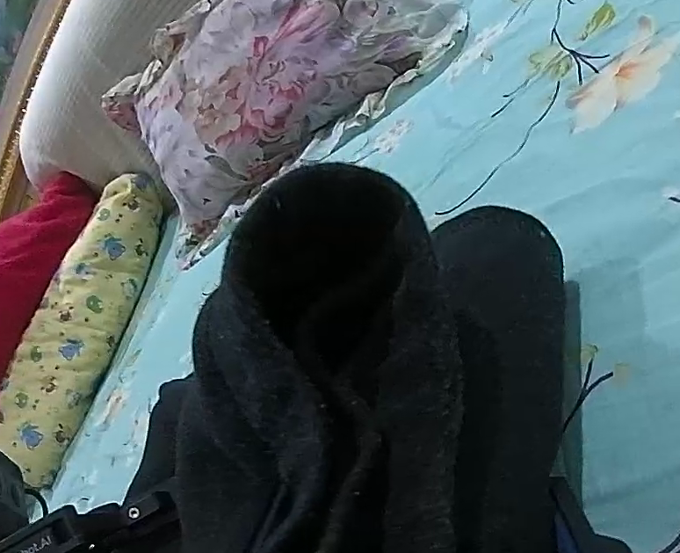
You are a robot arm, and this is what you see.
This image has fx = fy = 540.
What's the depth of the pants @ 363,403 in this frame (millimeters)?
It's roughly 101 mm from the lens.
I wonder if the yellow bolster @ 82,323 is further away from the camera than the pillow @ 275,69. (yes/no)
yes
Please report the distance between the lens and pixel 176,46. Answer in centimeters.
59.4 cm, roughly.
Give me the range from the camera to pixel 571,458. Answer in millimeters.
Roughly 113 mm from the viewpoint.
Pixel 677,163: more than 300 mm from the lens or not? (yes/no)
no
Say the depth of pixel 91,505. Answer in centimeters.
Close to 44.6 cm.
